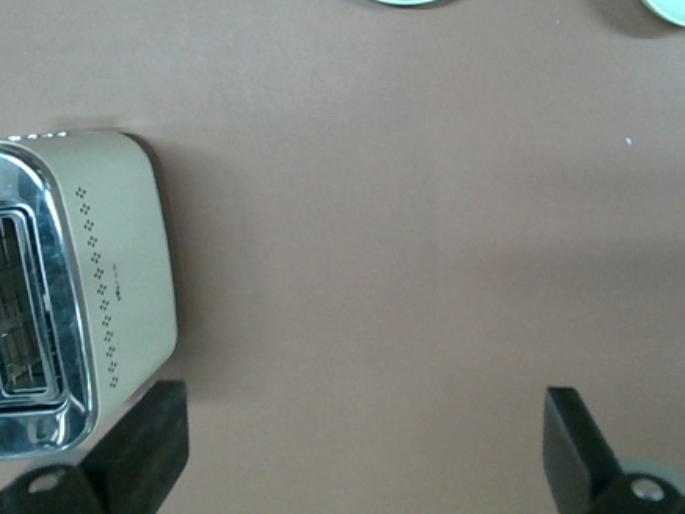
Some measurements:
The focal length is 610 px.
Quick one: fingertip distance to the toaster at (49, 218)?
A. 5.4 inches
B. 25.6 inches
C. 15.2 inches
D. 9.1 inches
C
